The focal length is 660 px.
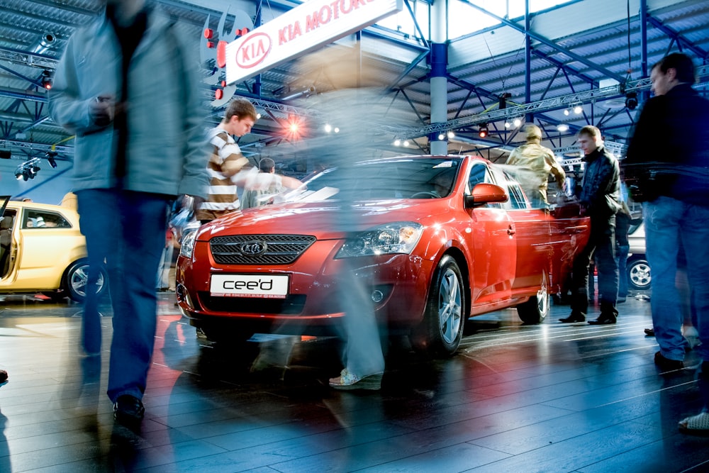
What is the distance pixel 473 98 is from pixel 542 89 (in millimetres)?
2529

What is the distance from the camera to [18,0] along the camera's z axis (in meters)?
14.4

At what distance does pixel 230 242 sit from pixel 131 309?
4.24 feet

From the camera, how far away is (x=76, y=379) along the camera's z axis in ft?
9.96

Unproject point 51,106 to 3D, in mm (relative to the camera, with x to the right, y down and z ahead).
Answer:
(-1278, -550, 2779)

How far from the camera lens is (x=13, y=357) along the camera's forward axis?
4.05m

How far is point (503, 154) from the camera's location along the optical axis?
96.7 feet

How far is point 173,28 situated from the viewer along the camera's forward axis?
8.71ft

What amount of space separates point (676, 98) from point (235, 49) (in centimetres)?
1046

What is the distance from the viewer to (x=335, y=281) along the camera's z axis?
11.3ft

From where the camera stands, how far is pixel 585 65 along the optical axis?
1917cm

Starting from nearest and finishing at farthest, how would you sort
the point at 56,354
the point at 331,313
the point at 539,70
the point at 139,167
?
the point at 139,167 < the point at 331,313 < the point at 56,354 < the point at 539,70

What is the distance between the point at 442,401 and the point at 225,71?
1247 centimetres

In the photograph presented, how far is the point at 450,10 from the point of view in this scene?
63.8 ft

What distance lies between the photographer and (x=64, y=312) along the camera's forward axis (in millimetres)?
6902

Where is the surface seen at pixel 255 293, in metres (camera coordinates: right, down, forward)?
(-0.54, 0.31, 3.62)

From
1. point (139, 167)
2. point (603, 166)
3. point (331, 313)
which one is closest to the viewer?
point (139, 167)

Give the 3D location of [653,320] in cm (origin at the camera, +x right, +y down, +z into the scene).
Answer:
(177, 49, 389)

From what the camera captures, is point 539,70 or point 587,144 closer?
point 587,144

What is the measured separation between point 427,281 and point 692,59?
1.88 m

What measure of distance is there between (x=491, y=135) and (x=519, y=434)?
2483 centimetres

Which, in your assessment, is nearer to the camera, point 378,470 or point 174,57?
point 378,470

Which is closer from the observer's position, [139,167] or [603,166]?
[139,167]
